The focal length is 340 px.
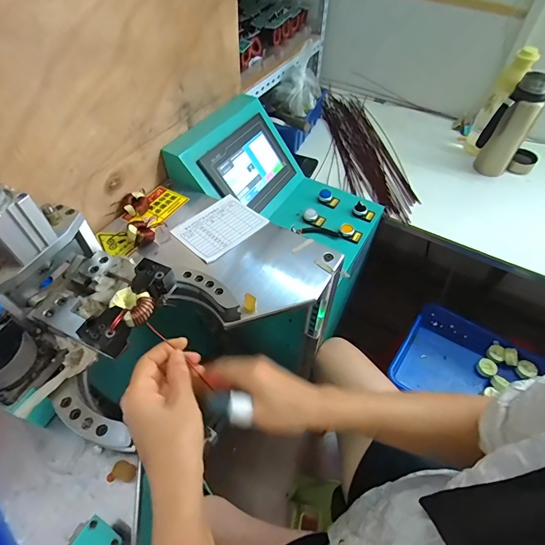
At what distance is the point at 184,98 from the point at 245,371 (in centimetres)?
49.3

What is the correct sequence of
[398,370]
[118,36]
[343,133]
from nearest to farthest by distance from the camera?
[118,36], [398,370], [343,133]

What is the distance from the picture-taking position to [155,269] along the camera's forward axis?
1.137ft

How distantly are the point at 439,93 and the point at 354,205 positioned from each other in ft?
1.922

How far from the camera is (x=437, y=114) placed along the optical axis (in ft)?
3.517

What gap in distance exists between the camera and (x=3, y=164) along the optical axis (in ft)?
1.343

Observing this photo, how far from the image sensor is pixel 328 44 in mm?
1118

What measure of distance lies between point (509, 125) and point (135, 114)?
0.822m

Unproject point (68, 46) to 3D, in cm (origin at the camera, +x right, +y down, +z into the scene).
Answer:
(-24.2, -26.9, 40.6)

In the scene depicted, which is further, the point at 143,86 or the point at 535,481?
the point at 143,86

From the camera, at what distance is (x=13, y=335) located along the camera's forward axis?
1.033ft

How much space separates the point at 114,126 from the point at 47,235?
25.0 cm

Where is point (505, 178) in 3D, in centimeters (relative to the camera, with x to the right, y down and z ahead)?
(60.2, -24.2, 88.1)

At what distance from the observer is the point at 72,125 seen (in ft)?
1.505

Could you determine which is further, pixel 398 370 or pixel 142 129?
pixel 398 370

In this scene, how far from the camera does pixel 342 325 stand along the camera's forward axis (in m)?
1.220

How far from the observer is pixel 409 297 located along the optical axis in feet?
4.476

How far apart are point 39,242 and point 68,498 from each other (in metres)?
0.250

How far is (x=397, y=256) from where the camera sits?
141.1 centimetres

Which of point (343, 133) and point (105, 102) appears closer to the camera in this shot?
point (105, 102)

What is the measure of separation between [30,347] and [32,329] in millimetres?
34

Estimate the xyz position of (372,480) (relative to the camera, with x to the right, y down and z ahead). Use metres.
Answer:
(0.179, 0.374, 0.613)

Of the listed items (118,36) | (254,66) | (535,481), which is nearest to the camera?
(535,481)
